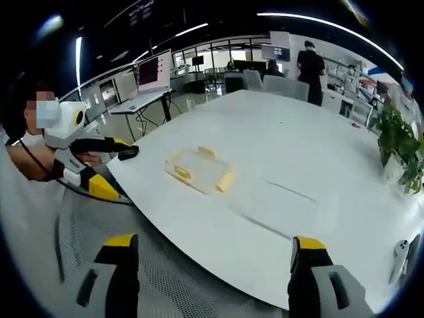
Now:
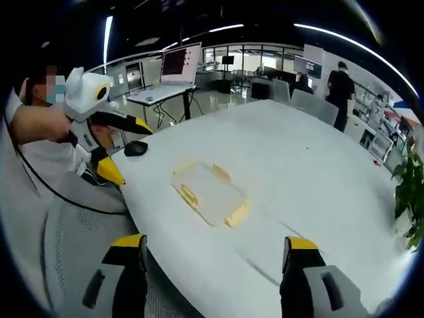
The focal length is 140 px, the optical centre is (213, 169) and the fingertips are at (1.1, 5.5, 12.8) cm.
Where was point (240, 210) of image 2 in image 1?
[227, 176]
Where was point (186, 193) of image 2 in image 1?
[179, 172]
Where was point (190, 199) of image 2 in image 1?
[183, 176]
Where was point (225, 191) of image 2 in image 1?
[212, 166]
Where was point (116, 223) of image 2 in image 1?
[125, 213]
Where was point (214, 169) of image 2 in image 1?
[199, 151]
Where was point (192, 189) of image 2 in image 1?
[184, 168]
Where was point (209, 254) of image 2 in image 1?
[208, 217]
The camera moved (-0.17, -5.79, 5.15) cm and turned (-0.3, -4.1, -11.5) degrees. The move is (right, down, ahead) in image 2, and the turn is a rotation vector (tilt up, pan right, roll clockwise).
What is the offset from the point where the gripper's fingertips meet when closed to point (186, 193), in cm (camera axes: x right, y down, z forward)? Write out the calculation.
In image 1: (179, 172)
Lens distortion: small
Corrected for the turn = (179, 172) rotated by (0.3, 4.1, 11.5) degrees = (190, 165)
Shift in y = 165 - 193 = -28 px
Pixels from centre = 165 - 169 = -4 px
Depth = (focal length * move down - pixels from centre * move ahead) / shift = (140 * (-5.79) - (-4) * 5.15) / (-28) = (-810.6 - (-20.6)) / (-28) = -790 / (-28) = 28.2 cm
Right of the camera = (x - centre x) * depth / focal length = (186 - 213) * 28.2 / 140 = -5.4 cm
Down from the camera = (y - centre y) * depth / focal length = (193 - 169) * 28.2 / 140 = 4.8 cm
From the fingertips = (right, down, depth) - fingertips = (-5.4, 4.8, 28.2) - (1.1, 5.5, 12.8) = (-6.5, -0.7, 15.4) cm
Between the fingers? no
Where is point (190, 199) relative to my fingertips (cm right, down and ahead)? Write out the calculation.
In image 1: (183, 176)
Lens distortion: small
Corrected for the turn = (183, 176) rotated by (0.3, 4.1, 11.5) degrees = (193, 170)
Shift in y = 170 - 199 = -29 px
Pixels from centre = 170 - 169 = 1 px
Depth = (focal length * move down - pixels from centre * move ahead) / shift = (140 * (-5.79) - 1 * 5.15) / (-29) = (-810.6 - 5.15) / (-29) = -815.75 / (-29) = 28.1 cm
Right of the camera = (x - centre x) * depth / focal length = (190 - 213) * 28.1 / 140 = -4.6 cm
Down from the camera = (y - centre y) * depth / focal length = (199 - 169) * 28.1 / 140 = 6.0 cm
From the fingertips = (right, down, depth) - fingertips = (-4.6, 6.0, 28.1) - (1.1, 5.5, 12.8) = (-5.7, 0.5, 15.3) cm
Between the fingers? no
